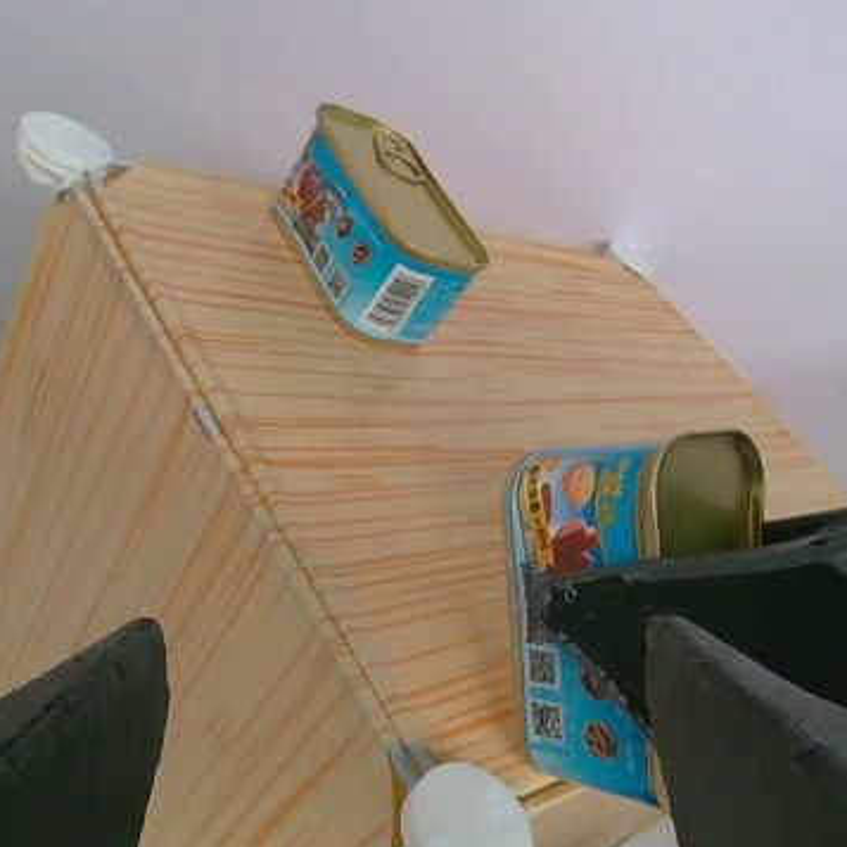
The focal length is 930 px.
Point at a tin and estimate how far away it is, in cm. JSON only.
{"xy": [392, 255], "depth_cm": 36.1}
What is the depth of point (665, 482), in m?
0.223
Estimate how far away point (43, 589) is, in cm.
40.9
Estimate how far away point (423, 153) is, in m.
0.620
